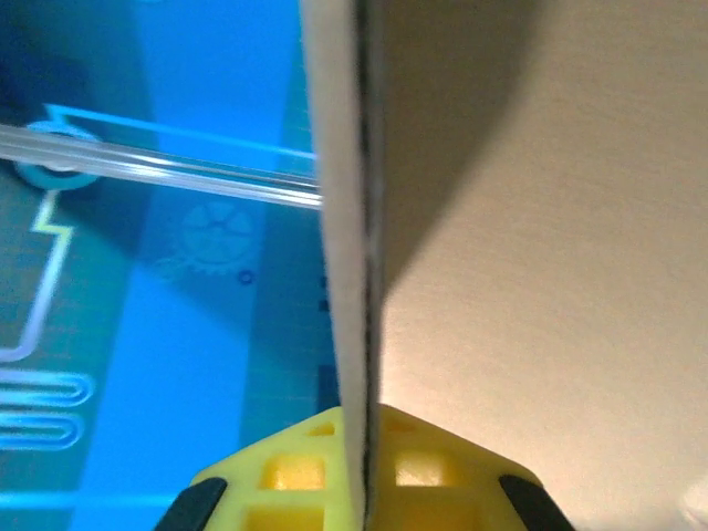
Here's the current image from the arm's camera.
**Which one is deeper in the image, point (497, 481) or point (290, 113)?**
point (290, 113)

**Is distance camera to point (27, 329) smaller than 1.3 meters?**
yes

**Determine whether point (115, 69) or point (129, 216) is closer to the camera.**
point (115, 69)

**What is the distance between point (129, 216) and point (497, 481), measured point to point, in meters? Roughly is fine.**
0.75

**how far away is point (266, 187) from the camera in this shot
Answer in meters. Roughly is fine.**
0.76

